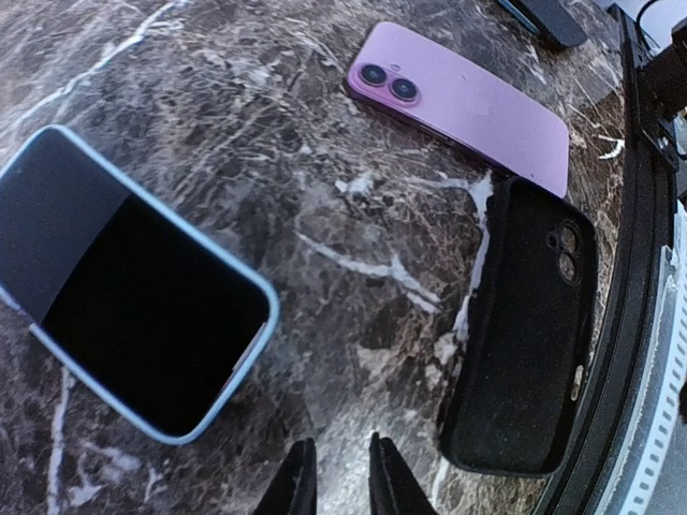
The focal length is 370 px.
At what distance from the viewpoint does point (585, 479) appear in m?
0.156

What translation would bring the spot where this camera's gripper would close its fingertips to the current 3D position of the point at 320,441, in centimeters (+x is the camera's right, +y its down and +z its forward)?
(-0.8, 2.0, 4.6)

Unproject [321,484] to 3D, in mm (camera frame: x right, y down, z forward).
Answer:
(-3, 47, 68)

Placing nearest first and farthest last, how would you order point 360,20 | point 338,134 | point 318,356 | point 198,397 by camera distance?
point 198,397, point 318,356, point 338,134, point 360,20

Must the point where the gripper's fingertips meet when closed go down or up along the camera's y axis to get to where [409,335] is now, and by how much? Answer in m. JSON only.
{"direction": "up", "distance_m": 0.021}

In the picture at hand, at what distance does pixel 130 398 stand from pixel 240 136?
0.406 ft

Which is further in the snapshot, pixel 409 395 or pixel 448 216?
pixel 448 216

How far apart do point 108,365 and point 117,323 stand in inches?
0.66

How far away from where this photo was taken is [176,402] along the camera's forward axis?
0.121 metres

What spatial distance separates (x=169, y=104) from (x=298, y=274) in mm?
108

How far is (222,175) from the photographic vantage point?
0.157 m

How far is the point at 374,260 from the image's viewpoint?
0.162m

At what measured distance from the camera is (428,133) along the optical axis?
0.184m

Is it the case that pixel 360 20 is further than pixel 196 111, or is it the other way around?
pixel 360 20

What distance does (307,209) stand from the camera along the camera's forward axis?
161 mm

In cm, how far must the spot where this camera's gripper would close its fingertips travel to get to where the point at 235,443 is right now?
6.1

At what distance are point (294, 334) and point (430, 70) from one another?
16.3 cm

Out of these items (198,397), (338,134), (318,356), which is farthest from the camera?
(338,134)

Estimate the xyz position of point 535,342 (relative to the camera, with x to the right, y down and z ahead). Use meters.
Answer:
(0.102, 0.042, 0.165)

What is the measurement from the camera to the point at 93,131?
0.490ft

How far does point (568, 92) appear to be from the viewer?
0.229 metres

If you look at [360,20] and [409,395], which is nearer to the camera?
[409,395]

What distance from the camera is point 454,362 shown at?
0.518 feet

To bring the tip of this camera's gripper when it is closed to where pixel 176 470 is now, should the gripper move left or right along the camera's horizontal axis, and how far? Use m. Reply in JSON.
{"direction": "left", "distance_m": 0.066}

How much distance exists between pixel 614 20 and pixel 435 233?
45.9 cm

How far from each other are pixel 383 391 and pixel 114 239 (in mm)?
128

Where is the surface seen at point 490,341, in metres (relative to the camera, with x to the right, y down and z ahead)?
(0.073, 0.038, 0.159)
